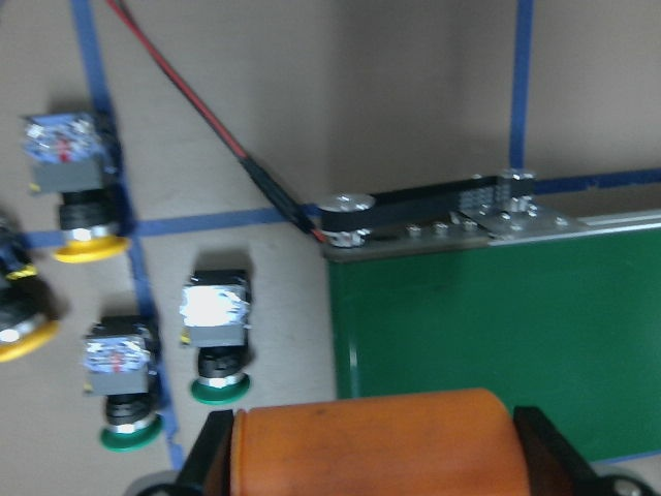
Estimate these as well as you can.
the spot at pixel 510,76 observed depth ... 28 centimetres
estimated depth of the spot at pixel 494,100 ... 29 centimetres
the spot at pixel 217,135 distance from lens ... 27 centimetres
the spot at pixel 478,345 depth from viewpoint ... 26 centimetres
the spot at pixel 646,65 distance from lens ... 29 centimetres
camera depth of the spot at pixel 227,184 ... 28 centimetres
the spot at pixel 181,365 camera range ... 32 centimetres
